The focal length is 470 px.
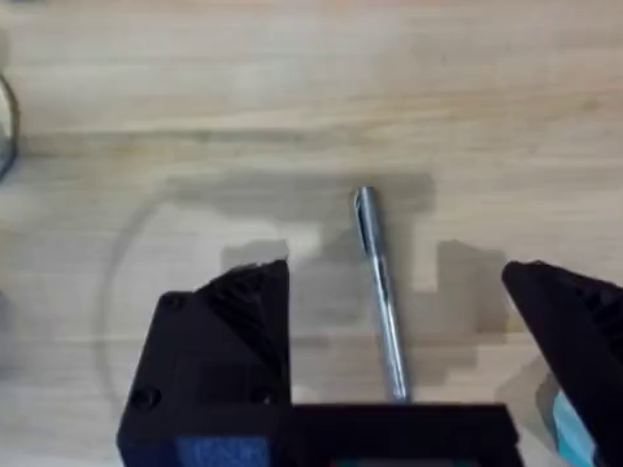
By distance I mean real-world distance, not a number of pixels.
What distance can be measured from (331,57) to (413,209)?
4.50 inches

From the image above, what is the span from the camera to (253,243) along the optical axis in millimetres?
312

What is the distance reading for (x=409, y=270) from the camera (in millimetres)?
315

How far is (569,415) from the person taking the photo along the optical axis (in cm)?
28.0

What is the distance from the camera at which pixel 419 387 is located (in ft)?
1.027

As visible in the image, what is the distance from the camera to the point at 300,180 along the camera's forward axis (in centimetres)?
31.4

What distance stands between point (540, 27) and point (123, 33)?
0.905 ft

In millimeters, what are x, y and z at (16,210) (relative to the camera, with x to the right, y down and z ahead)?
(-198, -15, 309)

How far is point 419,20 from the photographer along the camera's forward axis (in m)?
0.317

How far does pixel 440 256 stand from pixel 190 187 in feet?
0.564

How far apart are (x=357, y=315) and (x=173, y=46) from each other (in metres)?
0.217

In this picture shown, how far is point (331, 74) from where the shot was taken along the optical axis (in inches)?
12.41

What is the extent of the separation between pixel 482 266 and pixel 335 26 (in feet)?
0.609

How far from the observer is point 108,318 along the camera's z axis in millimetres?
309

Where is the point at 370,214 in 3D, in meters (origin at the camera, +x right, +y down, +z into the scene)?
(0.038, -0.012, 0.306)

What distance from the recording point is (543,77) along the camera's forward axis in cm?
31.8

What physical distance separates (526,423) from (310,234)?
0.615 ft

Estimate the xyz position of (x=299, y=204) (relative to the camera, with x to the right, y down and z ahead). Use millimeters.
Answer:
(-8, -19, 313)
